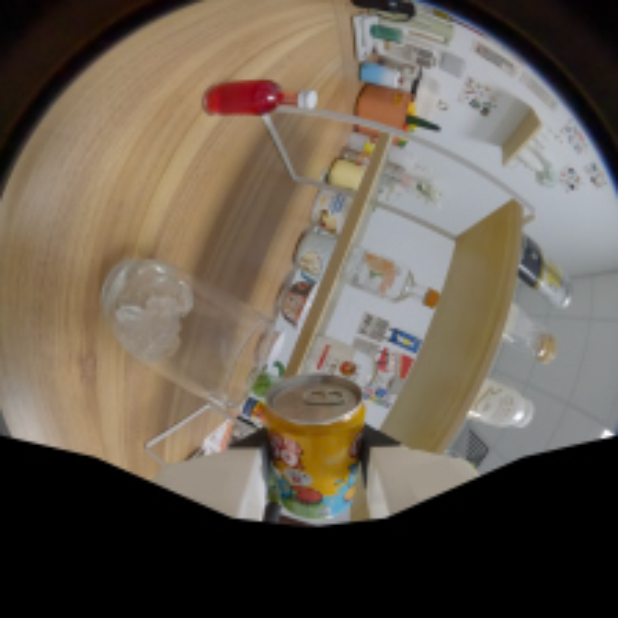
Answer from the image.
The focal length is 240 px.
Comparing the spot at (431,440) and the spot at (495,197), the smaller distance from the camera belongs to the spot at (431,440).
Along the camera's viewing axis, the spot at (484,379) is 17.4 cm out.
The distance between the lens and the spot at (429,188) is 118.8 cm.
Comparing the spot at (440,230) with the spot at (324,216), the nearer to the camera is the spot at (440,230).
